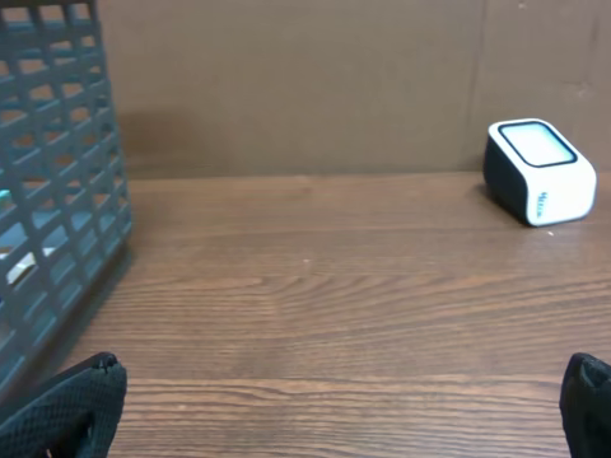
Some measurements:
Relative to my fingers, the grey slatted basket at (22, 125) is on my left.
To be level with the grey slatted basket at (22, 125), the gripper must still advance 7 inches.
